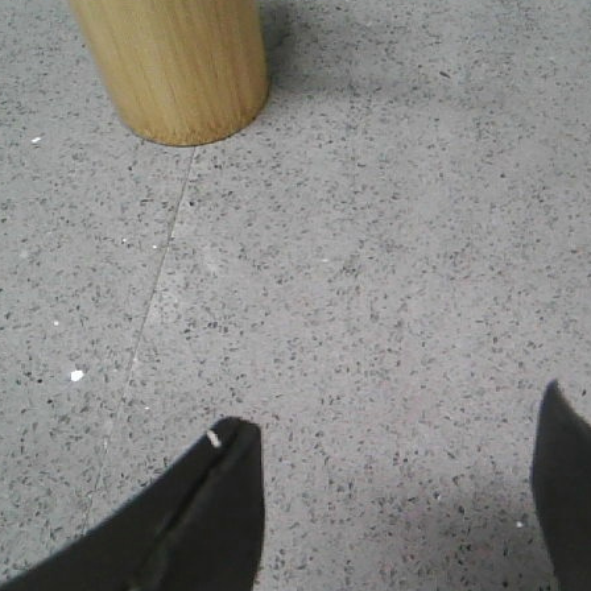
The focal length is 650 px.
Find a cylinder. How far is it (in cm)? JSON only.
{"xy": [177, 53], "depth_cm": 27.9}
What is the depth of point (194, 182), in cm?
31.7
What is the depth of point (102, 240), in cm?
29.9
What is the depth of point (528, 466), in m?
0.251
